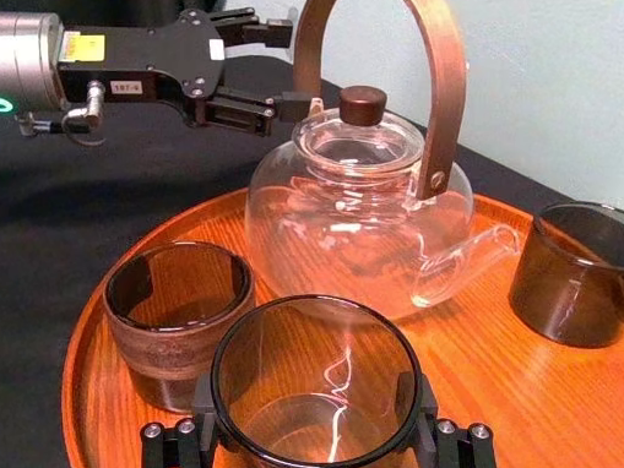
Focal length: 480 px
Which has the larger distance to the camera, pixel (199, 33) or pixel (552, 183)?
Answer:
Pixel (552, 183)
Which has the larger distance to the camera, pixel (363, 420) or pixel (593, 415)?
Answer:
Pixel (593, 415)
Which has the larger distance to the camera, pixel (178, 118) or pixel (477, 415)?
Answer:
Pixel (178, 118)
